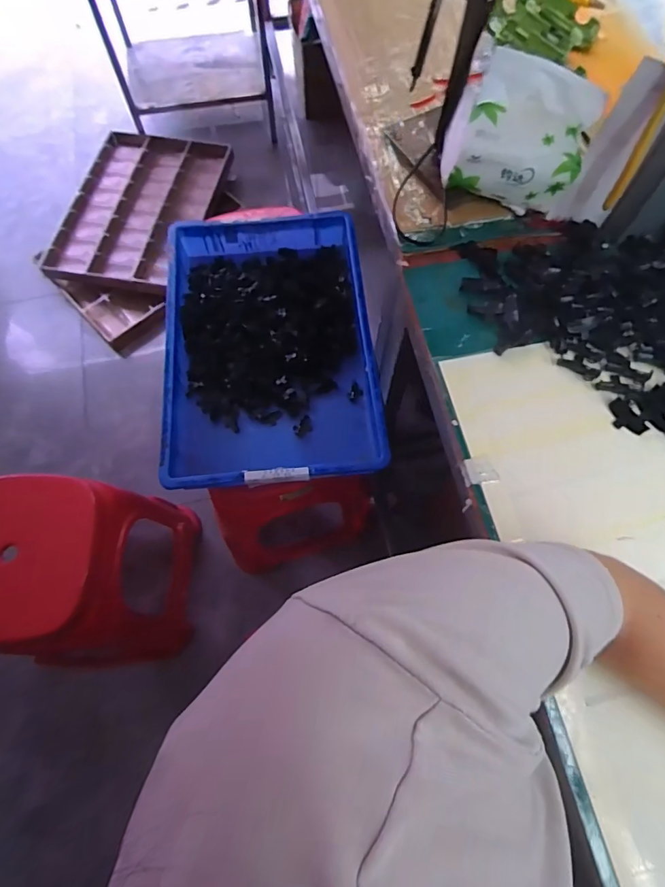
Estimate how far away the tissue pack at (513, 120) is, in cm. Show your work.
Opposite edges: (549, 61), (494, 200)
True span ≈ 16.1 cm
Span in the image = √((549 − 494)² + (200 − 61)²) = 149 px
Focal length ≈ 460 px
Depth = focal length × true span ÷ span in the image = 460 × 16.1 ÷ 149 = 49.7 cm
